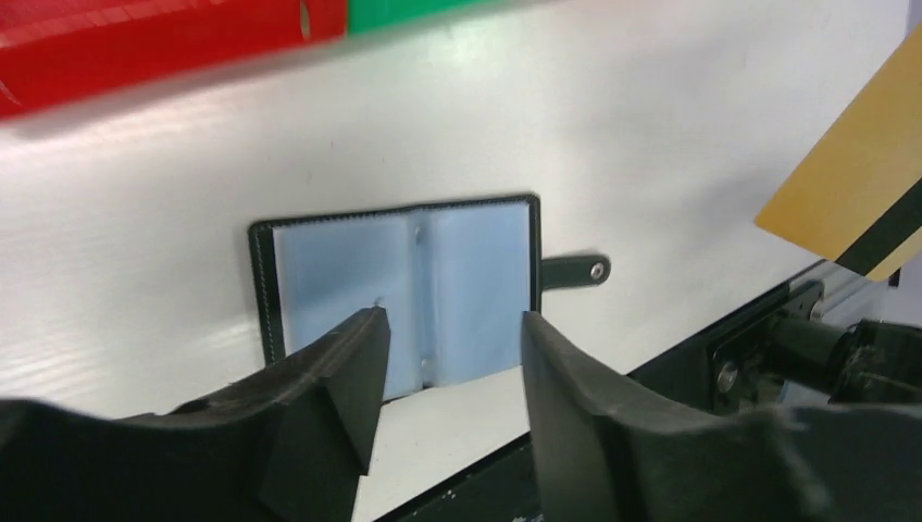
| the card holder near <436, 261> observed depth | 24.5 centimetres |
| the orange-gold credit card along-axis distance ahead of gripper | 4.1 centimetres |
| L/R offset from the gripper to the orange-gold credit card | 13.8 centimetres to the right |
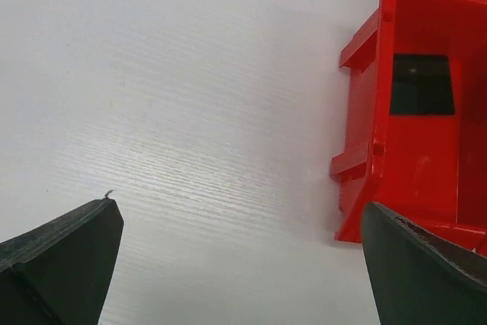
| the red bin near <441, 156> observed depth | 34.6 centimetres |
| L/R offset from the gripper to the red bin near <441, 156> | 15.5 centimetres to the right |
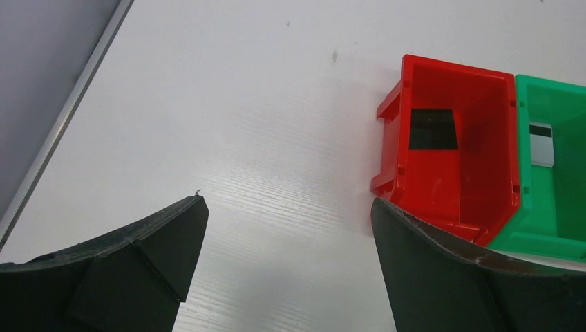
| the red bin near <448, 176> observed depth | 35.4 centimetres |
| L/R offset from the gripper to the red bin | 18.3 centimetres to the right |
